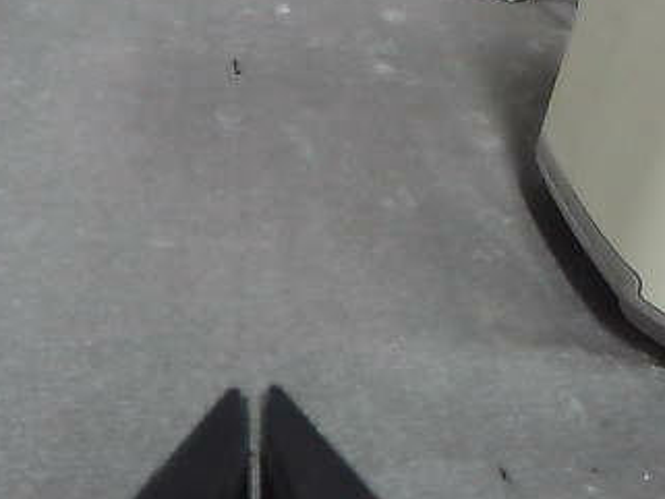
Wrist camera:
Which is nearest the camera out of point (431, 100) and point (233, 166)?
point (233, 166)

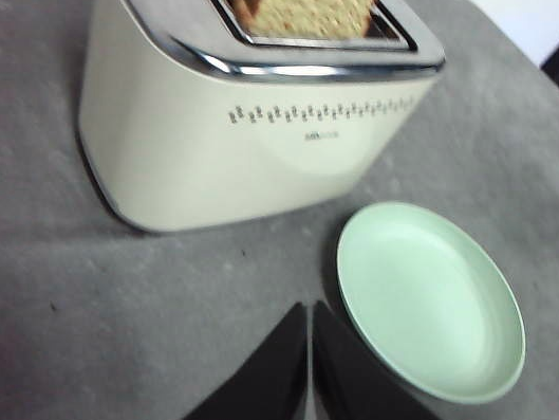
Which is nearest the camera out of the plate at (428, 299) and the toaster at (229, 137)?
toaster

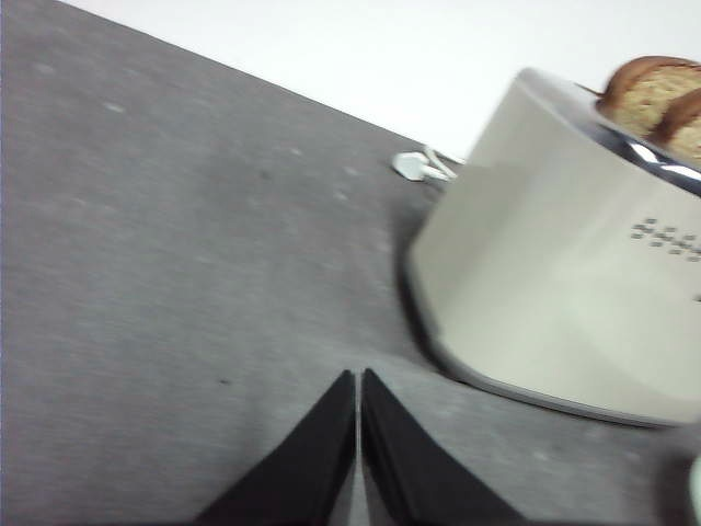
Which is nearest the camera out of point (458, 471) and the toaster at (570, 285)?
point (458, 471)

